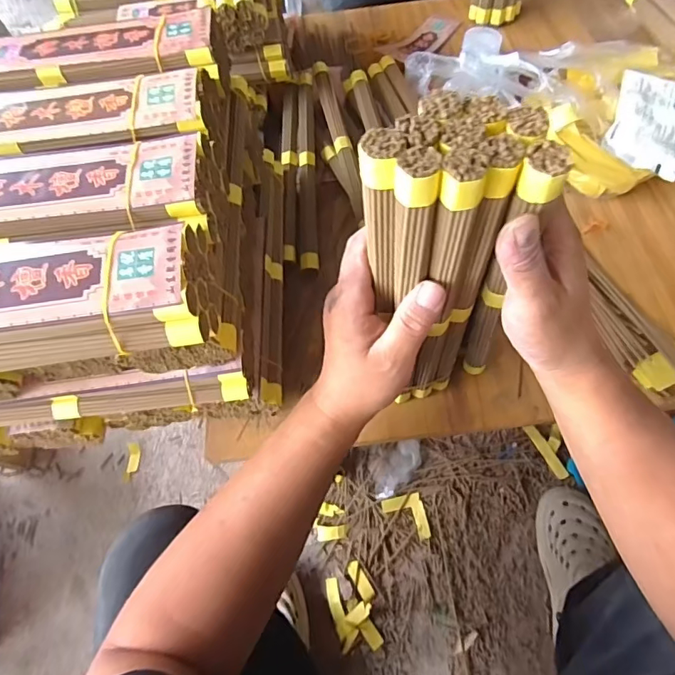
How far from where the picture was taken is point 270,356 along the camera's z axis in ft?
1.54

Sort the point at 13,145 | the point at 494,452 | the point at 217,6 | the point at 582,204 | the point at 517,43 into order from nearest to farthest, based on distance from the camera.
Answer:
the point at 13,145, the point at 217,6, the point at 582,204, the point at 517,43, the point at 494,452

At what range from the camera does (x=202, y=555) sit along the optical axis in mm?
346

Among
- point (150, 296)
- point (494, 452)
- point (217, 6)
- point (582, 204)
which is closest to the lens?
point (150, 296)

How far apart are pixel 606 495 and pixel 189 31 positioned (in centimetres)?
48.4

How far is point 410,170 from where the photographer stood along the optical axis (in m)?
0.22

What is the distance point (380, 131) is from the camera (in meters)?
0.23

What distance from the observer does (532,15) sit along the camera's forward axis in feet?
2.46

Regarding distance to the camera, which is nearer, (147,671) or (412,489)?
(147,671)

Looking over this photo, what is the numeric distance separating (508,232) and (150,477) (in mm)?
871

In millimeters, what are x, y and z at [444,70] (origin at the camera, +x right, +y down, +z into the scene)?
(145, -364, 606)

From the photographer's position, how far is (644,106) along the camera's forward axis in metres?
0.54

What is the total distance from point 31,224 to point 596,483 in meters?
0.42

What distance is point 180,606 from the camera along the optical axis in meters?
0.33

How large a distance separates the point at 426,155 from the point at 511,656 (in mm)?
802

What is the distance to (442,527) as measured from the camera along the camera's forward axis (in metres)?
0.83

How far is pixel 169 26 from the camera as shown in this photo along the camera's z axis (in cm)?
40.0

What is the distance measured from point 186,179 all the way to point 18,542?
34.20 inches

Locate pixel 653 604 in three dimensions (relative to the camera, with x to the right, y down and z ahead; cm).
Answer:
(21.0, 17.5, 32.0)

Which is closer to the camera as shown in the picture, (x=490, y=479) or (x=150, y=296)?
(x=150, y=296)

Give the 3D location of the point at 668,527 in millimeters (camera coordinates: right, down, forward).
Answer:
(204, 115, 291)

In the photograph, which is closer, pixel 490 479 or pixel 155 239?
pixel 155 239

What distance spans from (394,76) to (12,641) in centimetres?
106.9
